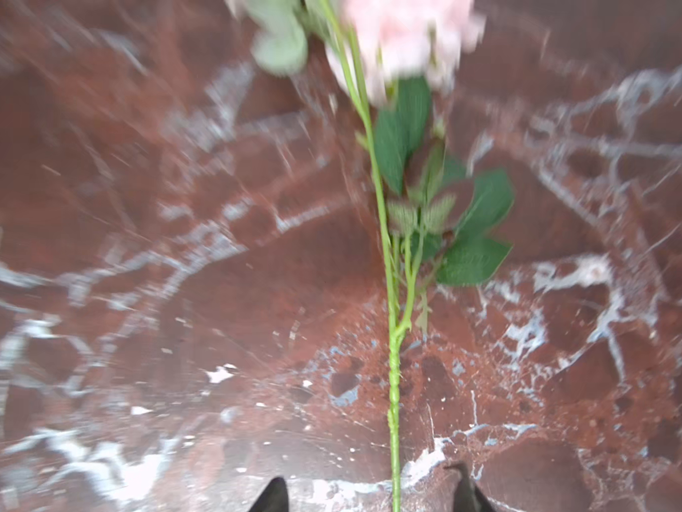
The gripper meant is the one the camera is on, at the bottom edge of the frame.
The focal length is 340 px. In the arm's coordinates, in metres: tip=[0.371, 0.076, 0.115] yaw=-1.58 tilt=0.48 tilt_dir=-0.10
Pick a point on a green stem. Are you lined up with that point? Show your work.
Green stem: at (393, 414)
Going straight down, the gripper lands at: (361, 391)
Gap right in the picture: about 0.019 m
Gap up in the picture: about -0.013 m
Picture right, in the arm's axes = (cos(yaw), sin(yaw)) = (cos(-1.58), sin(-1.58)) = (-0.009, -1.000)
Picture up, in the arm's axes = (-sin(yaw), cos(yaw)) = (1.000, -0.009)
Move = gap right * picture right + gap up * picture up = 0.019 * (-0.009, -1.000) + (-0.013) * (1.000, -0.009) = (-0.013, -0.019) m
Goal = tip + move = (0.371, 0.076) + (-0.013, -0.019) = (0.358, 0.057) m
Distance to move = sqrt((-0.013)^2 + (-0.019)^2) = 0.023 m
Lined up (within 0.02 m)? 0.023 >= 0.02, so no
